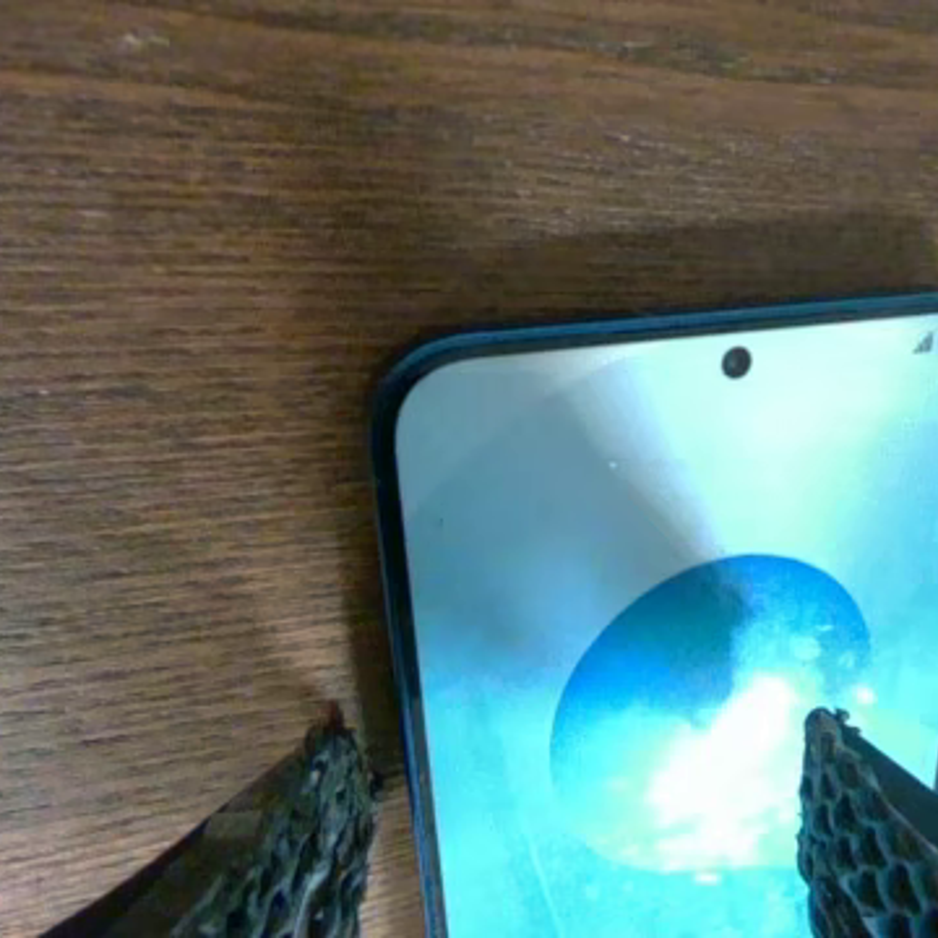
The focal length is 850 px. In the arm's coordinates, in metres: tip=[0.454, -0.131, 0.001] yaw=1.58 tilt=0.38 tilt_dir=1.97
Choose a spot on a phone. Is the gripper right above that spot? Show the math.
Phone: at (686, 485)
Spot straight below the gripper: (572, 758)
Offset right in the image ~ 0.012 m
Offset up in the image ~ 0.032 m
Image right, in the arm's axes = (cos(yaw), sin(yaw)) = (cos(1.58), sin(1.58)) = (-0.009, 1.000)
Image up, in the arm's axes = (-sin(yaw), cos(yaw)) = (-1.000, -0.009)
Move = offset right * image right + offset up * image up = 0.012 * (-0.009, 1.000) + 0.032 * (-1.000, -0.009) = (-0.032, 0.012) m
Target = tip + move = (0.454, -0.131) + (-0.032, 0.012) = (0.422, -0.119) m
Length of the move = sqrt((-0.032)**2 + 0.012**2) = 0.034 m
Lined up (within 0.02 m)? 0.034 >= 0.02, so no
